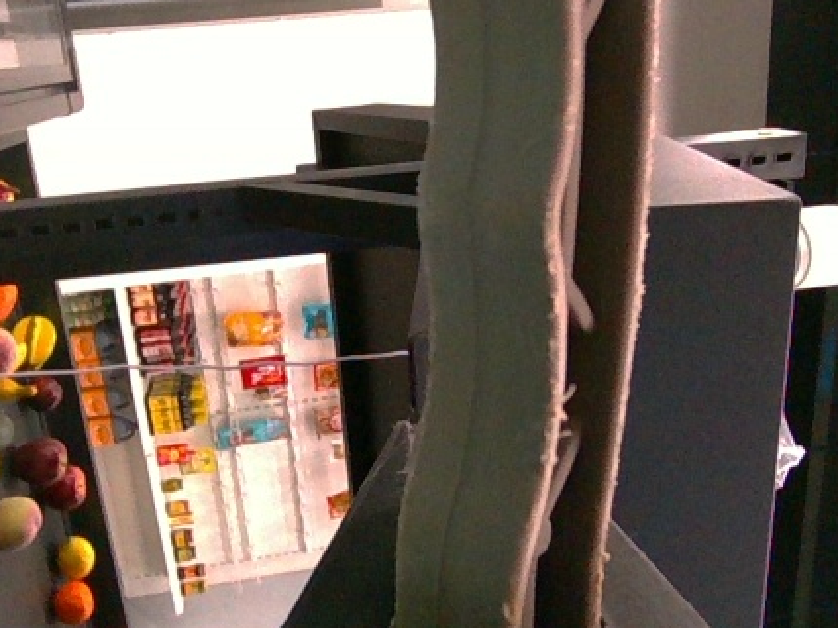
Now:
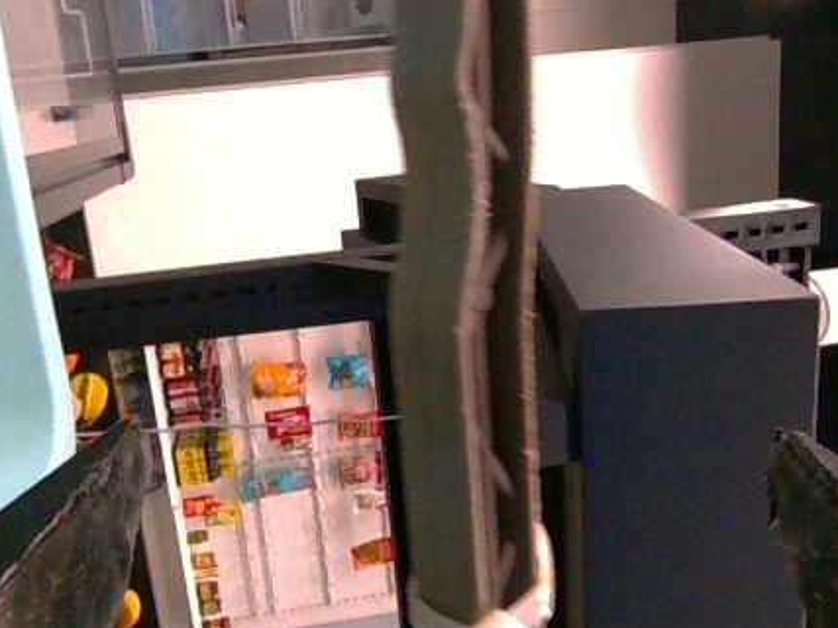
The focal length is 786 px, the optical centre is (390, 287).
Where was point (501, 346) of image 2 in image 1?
moved
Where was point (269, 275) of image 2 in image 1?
[193, 200]
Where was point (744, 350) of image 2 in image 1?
[704, 266]
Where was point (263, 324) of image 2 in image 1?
[188, 256]
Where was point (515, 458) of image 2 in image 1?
moved
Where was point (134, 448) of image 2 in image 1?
on the gripper
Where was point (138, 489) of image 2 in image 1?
on the gripper
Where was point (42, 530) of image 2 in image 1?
on the gripper
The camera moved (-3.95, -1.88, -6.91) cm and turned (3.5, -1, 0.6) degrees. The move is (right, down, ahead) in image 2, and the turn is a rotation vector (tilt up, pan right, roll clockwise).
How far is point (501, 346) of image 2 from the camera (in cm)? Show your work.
Same point in image 1: it moved, so can't triangulate
Depth: about 9.2 cm
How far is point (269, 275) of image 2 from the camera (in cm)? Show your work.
Same point in image 1: (193, 200)
Lens distortion: small
Without the rotation = (193, 200) rotated by (-3.5, 1, -0.6) degrees = (208, 251)
Parallax in x = 208 - 269 = -61 px
Pixels from centre = 208 - 390 = -182 px
Depth = (focal length * move right - pixels from centre * move ahead) / parallax = (786 * (-3.95) - (-182) * (-6.91)) / (-61) = (-3104.7 - 1257.62) / (-61) = -4362.32 / (-61) = 71.5 cm
